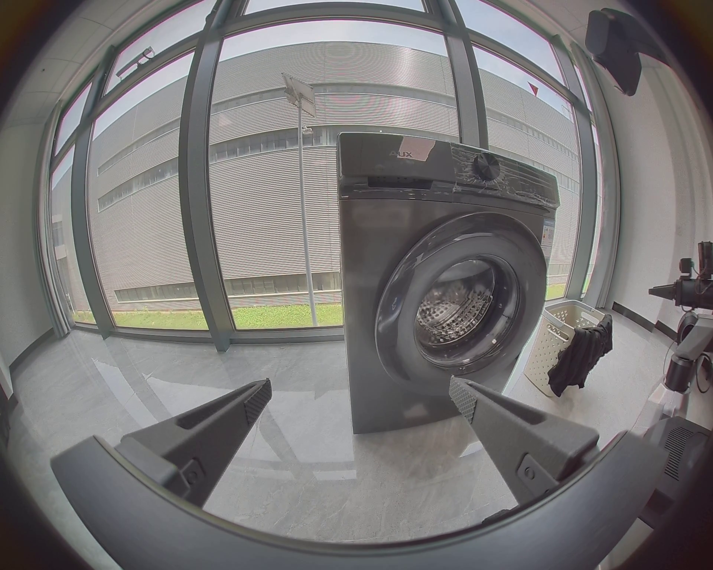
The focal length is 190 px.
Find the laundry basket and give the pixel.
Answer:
[545, 341]

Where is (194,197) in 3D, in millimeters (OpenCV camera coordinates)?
(-793, -431, 721)

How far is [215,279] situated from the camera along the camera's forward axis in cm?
94.1

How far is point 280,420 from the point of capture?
60.4 cm

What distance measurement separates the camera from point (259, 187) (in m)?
0.864

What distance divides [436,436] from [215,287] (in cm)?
124.8

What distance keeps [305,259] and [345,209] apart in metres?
0.731

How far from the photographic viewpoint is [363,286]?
37.2 cm

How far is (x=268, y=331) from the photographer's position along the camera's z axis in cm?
111.2

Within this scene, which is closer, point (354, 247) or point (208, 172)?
point (354, 247)

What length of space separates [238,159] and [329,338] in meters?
1.112

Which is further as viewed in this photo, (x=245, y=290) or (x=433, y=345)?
(x=245, y=290)

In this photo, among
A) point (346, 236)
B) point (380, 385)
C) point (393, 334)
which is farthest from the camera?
point (380, 385)

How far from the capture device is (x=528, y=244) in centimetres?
34.6

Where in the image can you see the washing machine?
(438, 298)

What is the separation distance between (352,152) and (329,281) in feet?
2.680

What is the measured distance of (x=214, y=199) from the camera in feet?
2.778

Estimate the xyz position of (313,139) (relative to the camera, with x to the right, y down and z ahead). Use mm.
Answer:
(-209, -719, 800)

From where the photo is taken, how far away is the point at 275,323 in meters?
1.121
